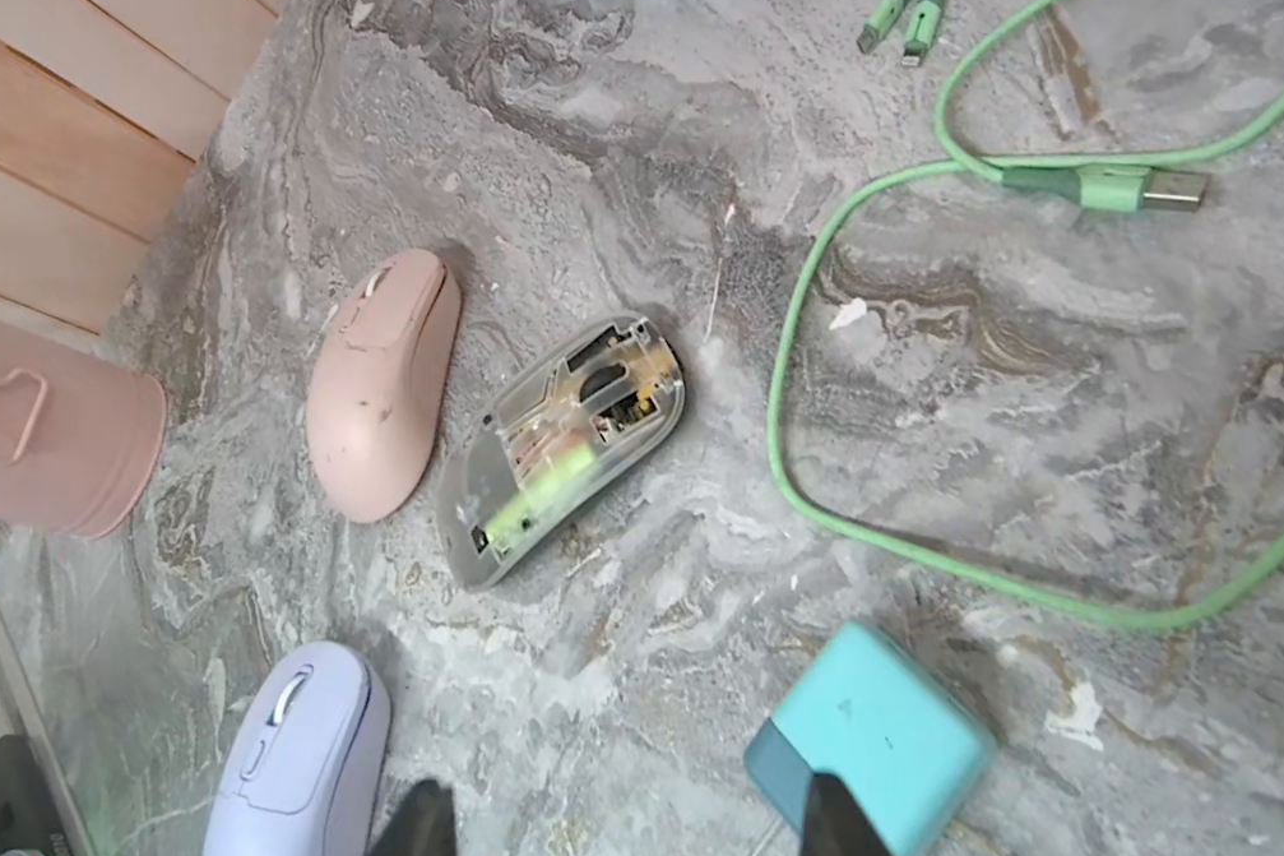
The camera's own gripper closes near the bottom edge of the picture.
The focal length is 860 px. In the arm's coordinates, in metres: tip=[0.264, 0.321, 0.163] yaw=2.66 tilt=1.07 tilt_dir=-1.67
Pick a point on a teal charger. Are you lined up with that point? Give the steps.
Teal charger: at (863, 722)
Spot straight below the gripper: (980, 828)
Gap right in the picture: about -0.016 m
Gap up in the picture: about 0.020 m
Picture right, in the arm's axes = (cos(yaw), sin(yaw)) = (cos(2.66), sin(2.66)) = (-0.886, 0.463)
Picture up, in the arm's axes = (-sin(yaw), cos(yaw)) = (-0.463, -0.886)
Move = gap right * picture right + gap up * picture up = -0.016 * (-0.886, 0.463) + 0.020 * (-0.463, -0.886) = (0.005, -0.025) m
Target = tip + move = (0.264, 0.321) + (0.005, -0.025) = (0.269, 0.296) m
Length of the move = sqrt(0.005^2 + (-0.025)^2) = 0.025 m
Lined up (within 0.02 m)? 0.025 >= 0.02, so no
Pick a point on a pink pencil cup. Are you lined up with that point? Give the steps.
Pink pencil cup: at (31, 430)
Spot straight below the gripper: (980, 828)
Gap right in the picture: about -0.408 m
Gap up in the picture: about 0.157 m
Picture right, in the arm's axes = (cos(yaw), sin(yaw)) = (cos(2.66), sin(2.66)) = (-0.886, 0.463)
Picture up, in the arm's axes = (-sin(yaw), cos(yaw)) = (-0.463, -0.886)
Move = gap right * picture right + gap up * picture up = -0.408 * (-0.886, 0.463) + 0.157 * (-0.463, -0.886) = (0.289, -0.328) m
Target = tip + move = (0.264, 0.321) + (0.289, -0.328) = (0.553, -0.007) m
Length of the move = sqrt(0.289^2 + (-0.328)^2) = 0.437 m
Lined up (within 0.02 m)? 0.437 >= 0.02, so no
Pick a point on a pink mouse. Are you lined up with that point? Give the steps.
Pink mouse: at (388, 351)
Spot straight below the gripper: (980, 828)
Gap right in the picture: about -0.192 m
Gap up in the picture: about 0.154 m
Picture right, in the arm's axes = (cos(yaw), sin(yaw)) = (cos(2.66), sin(2.66)) = (-0.886, 0.463)
Picture up, in the arm's axes = (-sin(yaw), cos(yaw)) = (-0.463, -0.886)
Move = gap right * picture right + gap up * picture up = -0.192 * (-0.886, 0.463) + 0.154 * (-0.463, -0.886) = (0.099, -0.225) m
Target = tip + move = (0.264, 0.321) + (0.099, -0.225) = (0.363, 0.096) m
Length of the move = sqrt(0.099^2 + (-0.225)^2) = 0.246 m
Lined up (within 0.02 m)? 0.246 >= 0.02, so no
